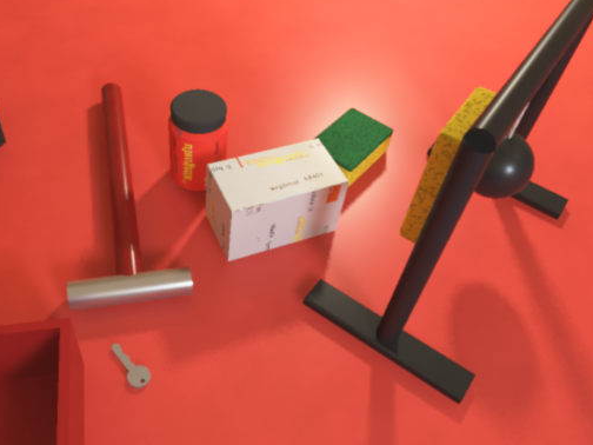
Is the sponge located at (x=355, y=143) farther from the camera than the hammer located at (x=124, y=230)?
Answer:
Yes.
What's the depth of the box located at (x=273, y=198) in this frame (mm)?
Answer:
That's 554 mm.
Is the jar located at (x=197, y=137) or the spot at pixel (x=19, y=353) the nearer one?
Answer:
The spot at pixel (x=19, y=353), by the look of it.
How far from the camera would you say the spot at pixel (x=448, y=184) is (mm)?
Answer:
Approximately 397 mm.
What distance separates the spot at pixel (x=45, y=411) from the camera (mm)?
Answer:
I'd estimate 467 mm.
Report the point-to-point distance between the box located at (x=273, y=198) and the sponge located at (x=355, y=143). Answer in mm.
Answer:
Estimated: 170 mm.
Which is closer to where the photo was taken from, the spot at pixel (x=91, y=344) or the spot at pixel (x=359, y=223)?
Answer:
The spot at pixel (x=91, y=344) is closer to the camera.
